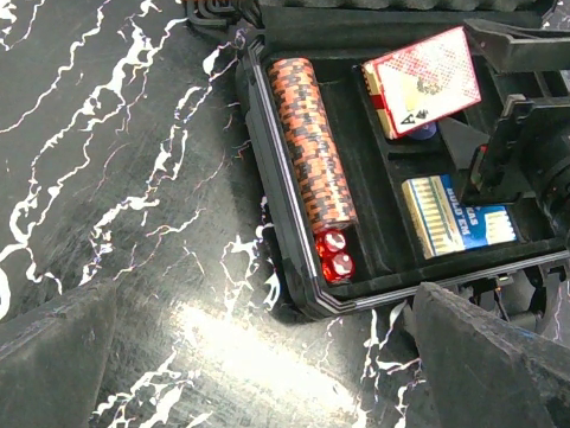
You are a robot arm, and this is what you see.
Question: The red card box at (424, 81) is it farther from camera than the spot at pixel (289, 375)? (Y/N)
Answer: Y

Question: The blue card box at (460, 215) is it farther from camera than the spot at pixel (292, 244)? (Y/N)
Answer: Y

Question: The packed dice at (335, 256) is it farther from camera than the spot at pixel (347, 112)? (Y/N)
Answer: N

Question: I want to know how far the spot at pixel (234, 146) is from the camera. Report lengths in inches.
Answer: around 16.1 inches

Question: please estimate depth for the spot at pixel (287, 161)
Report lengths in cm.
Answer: around 36.2 centimeters

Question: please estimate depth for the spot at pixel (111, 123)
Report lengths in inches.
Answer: around 14.9 inches

